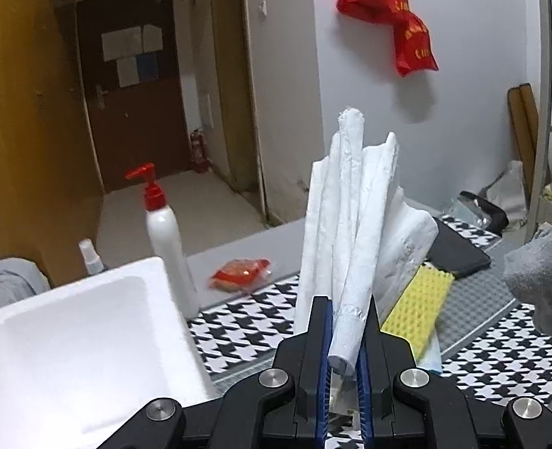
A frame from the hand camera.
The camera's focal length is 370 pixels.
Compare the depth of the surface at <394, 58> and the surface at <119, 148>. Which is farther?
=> the surface at <119, 148>
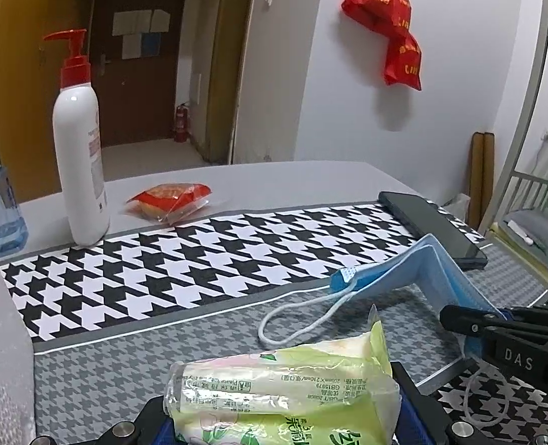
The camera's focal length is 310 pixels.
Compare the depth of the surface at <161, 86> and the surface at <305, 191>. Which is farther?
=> the surface at <161, 86>
